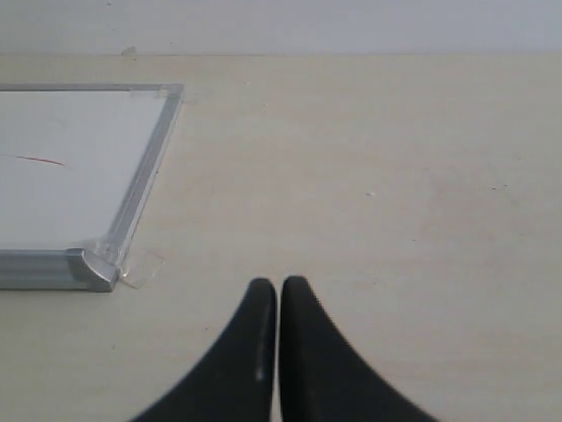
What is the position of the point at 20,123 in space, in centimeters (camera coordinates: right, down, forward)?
(-25.7, -8.7, 49.6)

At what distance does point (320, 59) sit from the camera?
0.625 metres

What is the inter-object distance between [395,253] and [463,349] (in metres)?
0.083

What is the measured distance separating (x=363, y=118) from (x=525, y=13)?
272 millimetres

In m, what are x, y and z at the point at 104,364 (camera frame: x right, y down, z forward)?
(-0.100, 0.087, 0.293)

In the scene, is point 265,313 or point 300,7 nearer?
point 265,313

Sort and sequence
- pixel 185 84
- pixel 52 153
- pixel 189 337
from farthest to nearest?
pixel 185 84 → pixel 52 153 → pixel 189 337

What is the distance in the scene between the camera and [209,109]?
0.529m

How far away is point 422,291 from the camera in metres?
0.331

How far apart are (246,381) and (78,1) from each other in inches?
25.94

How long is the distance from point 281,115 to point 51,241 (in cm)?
25.5

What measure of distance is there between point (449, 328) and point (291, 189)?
6.64 inches

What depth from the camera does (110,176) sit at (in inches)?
16.69

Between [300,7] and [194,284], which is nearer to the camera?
[194,284]

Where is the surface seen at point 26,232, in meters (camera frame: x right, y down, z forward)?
(-0.185, 0.015, 0.370)

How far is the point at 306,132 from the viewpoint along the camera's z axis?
48.8 centimetres

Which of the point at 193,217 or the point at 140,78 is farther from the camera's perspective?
the point at 140,78

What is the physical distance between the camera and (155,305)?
326mm

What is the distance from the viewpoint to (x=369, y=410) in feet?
0.224

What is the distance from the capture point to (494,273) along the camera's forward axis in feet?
1.127

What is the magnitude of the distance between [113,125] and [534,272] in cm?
38.6

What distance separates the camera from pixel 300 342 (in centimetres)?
8.9

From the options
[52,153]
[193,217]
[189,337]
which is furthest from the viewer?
[52,153]
